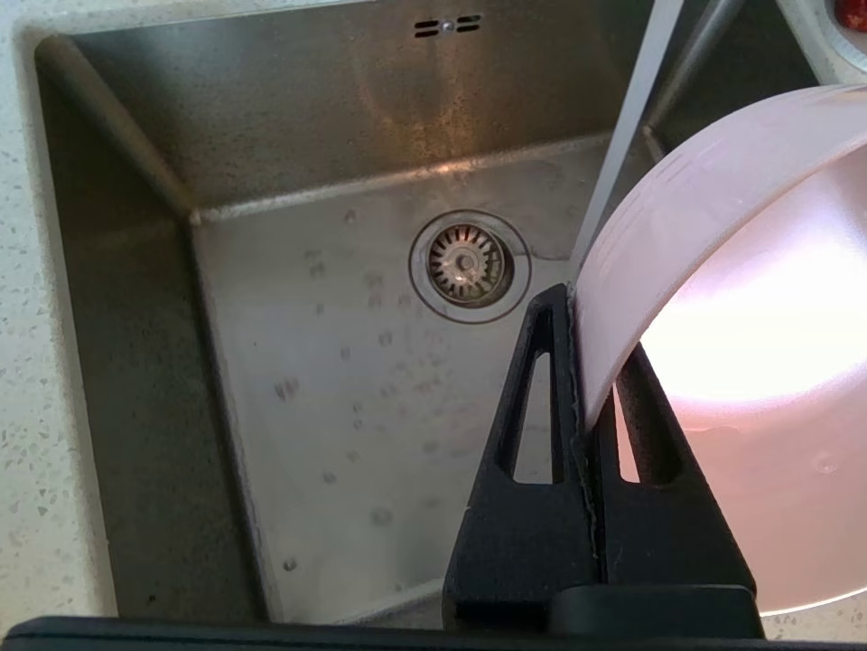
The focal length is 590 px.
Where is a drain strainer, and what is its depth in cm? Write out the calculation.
Position in the image: (470, 268)
Opposite edges: (409, 266), (529, 266)
Size in the image = 529 - 409 = 120 px
Actual size ≈ 11.6 cm
Depth = focal length × actual size / size in the image = 590 × 11.6 / 120 = 57.0 cm
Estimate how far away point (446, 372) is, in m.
0.534
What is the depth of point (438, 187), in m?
0.588
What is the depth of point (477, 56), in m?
0.466
